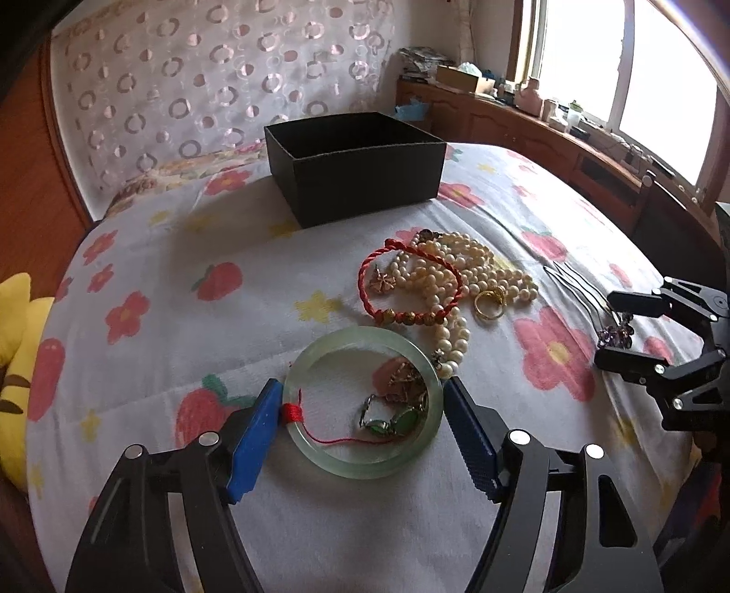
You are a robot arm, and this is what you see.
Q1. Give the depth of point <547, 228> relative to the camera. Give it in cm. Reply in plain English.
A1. Seen from the camera, point <547, 228> lies at a depth of 22.9 cm.

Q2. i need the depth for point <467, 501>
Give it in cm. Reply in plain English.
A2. Measured from the camera, point <467, 501> is 9.4 cm away.

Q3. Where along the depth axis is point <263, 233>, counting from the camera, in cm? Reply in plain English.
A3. In camera coordinates, point <263, 233> has a depth of 19.9 cm.

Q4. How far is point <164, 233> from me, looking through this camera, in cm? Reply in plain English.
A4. The camera is separated from point <164, 233> by 20.4 cm.

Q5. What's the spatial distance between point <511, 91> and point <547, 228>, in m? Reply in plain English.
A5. The straight-line distance between point <511, 91> and point <547, 228> is 1.785 m.

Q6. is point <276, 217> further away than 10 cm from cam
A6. yes

